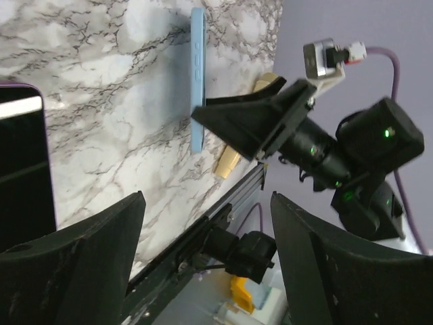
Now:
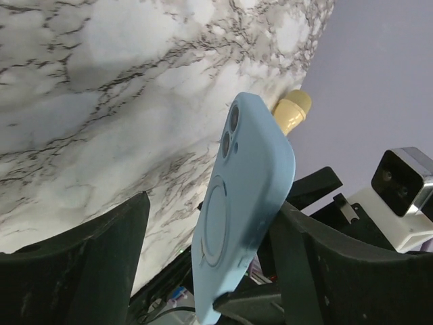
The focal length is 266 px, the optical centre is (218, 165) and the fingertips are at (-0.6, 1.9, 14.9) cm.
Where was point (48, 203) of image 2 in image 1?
[108, 131]
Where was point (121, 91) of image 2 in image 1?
[144, 56]
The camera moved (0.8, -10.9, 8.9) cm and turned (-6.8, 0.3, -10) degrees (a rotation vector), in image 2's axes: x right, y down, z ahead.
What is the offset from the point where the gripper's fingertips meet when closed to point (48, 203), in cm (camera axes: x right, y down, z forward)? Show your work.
In image 1: (108, 131)
Lens distortion: small
Corrected for the turn = (108, 131) rotated by (6.8, -0.3, 10) degrees = (114, 79)
Shift in y = 79 - 203 = -124 px
Pixels from centre = 79 - 165 = -86 px
Depth = (focal length × move down - pixels from centre × move ahead) / shift = (266 × (-10.9) - (-86) × 8.9) / (-124) = (-2899.4 - (-765.4)) / (-124) = -2134 / (-124) = 17.2 cm
Right of the camera = (x - centre x) × depth / focal length = (48 - 218) × 17.2 / 266 = -11.0 cm
Down from the camera = (y - centre y) × depth / focal length = (203 - 165) × 17.2 / 266 = 2.5 cm
Offset = (right, down, depth) - fingertips = (-11.0, 2.5, 17.2) - (-0.6, 1.9, 14.9) = (-10.4, 0.6, 2.3) cm
Between the fingers? no
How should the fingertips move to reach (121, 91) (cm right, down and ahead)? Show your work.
In image 1: (144, 56)
Lens distortion: small
Corrected for the turn = (144, 56) rotated by (6.8, -0.3, 10) degrees = (162, 5)
Shift in y = 5 - 91 = -86 px
Pixels from centre = 5 - 165 = -160 px
Depth = (focal length × move down - pixels from centre × move ahead) / shift = (266 × (-10.9) - (-160) × 8.9) / (-86) = (-2899.4 - (-1424)) / (-86) = -1475.4 / (-86) = 17.2 cm
Right of the camera = (x - centre x) × depth / focal length = (121 - 218) × 17.2 / 266 = -6.3 cm
Down from the camera = (y - centre y) × depth / focal length = (91 - 165) × 17.2 / 266 = -4.8 cm
Offset = (right, down, depth) - fingertips = (-6.3, -4.8, 17.2) - (-0.6, 1.9, 14.9) = (-5.7, -6.7, 2.3) cm
Between the fingers? no
